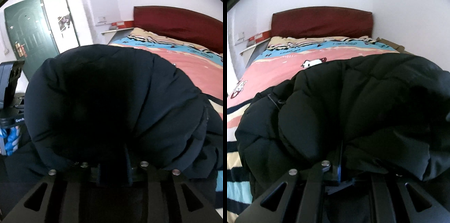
- How far is the bed seen at (283, 68) from me, looking through this camera? (Unit: mm)
- around 457 mm
- Tell me if the surface at (267, 103) is beyond 380 mm from the camera. True or false?
- false
- So is the surface at (354, 52) further from the camera than 400 mm, would you say? True or false?
- true
- What's the depth of the surface at (355, 137) in this frame? (Unit: mm)
- around 91 mm
- camera to the surface at (311, 46) distance pls
(Unit: mm)
- around 844 mm
- Is the distance from the camera to the surface at (295, 131) smaller than the distance from the camera to the surface at (386, 32)? True or false?
- true
- Between the bed seen at (283, 68) and the surface at (299, 124), what's the distance? (Unit: mm)
- around 489 mm
